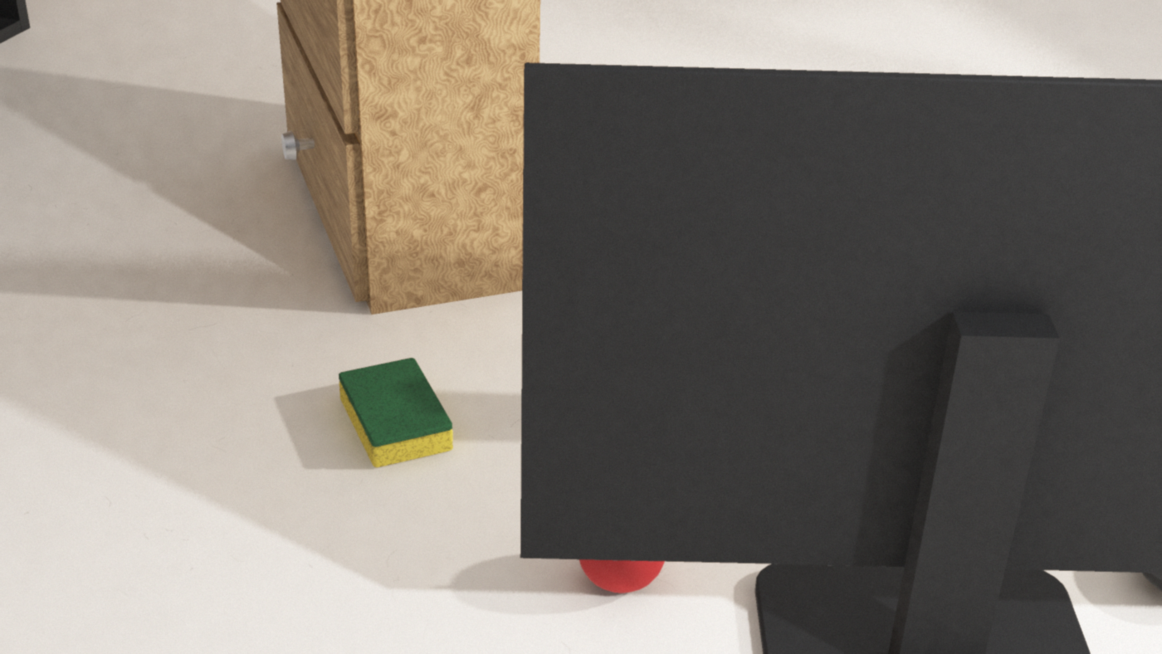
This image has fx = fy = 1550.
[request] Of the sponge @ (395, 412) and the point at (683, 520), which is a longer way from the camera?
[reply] The sponge @ (395, 412)
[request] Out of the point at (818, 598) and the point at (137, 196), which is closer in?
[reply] The point at (818, 598)
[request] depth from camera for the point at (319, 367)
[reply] 1.31 m
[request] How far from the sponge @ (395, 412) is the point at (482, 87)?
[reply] 0.29 m
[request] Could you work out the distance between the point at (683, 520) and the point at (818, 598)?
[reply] 0.16 m
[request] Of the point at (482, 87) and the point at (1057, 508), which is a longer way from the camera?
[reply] The point at (482, 87)
